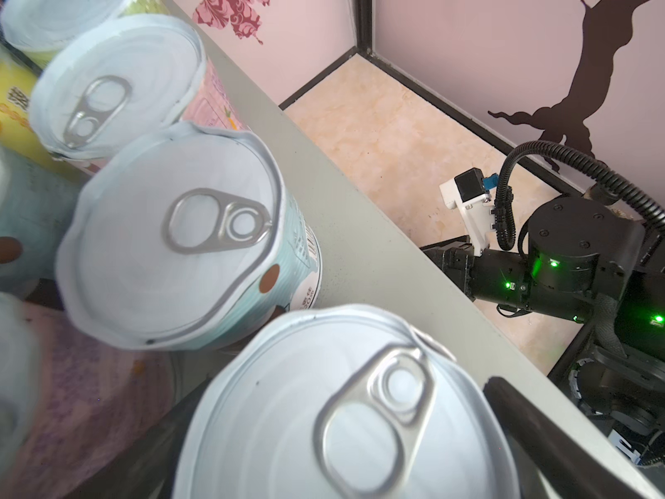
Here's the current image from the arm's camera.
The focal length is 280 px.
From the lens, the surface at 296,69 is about 0.668 m away.
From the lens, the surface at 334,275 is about 0.143 m away.
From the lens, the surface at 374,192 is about 0.550 m away.
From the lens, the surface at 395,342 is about 0.073 m away.
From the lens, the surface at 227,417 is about 0.073 m away.
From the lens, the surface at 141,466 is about 0.066 m away.
